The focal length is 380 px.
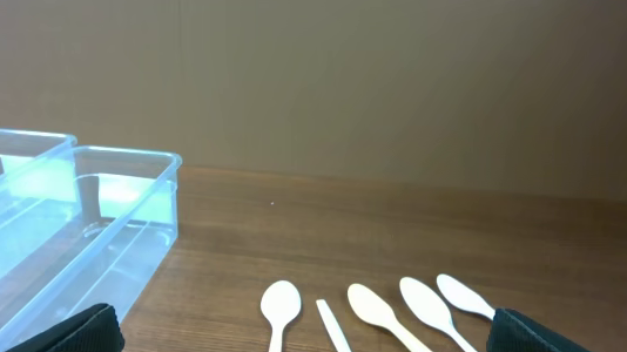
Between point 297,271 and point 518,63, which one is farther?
point 518,63

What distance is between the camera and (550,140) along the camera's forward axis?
0.598 metres

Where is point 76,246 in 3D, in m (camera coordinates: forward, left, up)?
(0.411, 0.262, -0.079)

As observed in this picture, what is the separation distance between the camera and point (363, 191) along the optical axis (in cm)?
59.9

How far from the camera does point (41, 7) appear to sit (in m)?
0.541

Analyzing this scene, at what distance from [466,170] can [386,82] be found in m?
0.200

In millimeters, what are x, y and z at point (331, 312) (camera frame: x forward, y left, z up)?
(355, -17, -129)

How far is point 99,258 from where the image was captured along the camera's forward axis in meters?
0.274

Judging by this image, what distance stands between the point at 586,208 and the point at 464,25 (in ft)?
1.150

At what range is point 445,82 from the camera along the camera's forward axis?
0.567m

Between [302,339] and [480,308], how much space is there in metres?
0.177

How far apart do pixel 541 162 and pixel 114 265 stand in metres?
0.618

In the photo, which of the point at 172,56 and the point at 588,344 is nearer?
the point at 588,344

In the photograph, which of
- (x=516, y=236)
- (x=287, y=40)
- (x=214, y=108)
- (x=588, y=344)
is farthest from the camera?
(x=214, y=108)

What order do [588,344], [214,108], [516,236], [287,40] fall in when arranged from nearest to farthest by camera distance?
[588,344] → [516,236] → [287,40] → [214,108]

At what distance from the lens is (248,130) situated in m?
0.610

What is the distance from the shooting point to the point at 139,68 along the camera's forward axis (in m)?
0.574

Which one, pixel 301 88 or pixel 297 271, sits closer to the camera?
pixel 297 271

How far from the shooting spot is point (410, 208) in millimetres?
561

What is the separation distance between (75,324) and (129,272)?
288mm

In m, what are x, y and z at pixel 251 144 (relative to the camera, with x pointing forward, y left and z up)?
(0.621, 0.101, 0.050)

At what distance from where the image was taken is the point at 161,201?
387 millimetres

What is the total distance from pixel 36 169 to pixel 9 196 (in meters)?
0.037
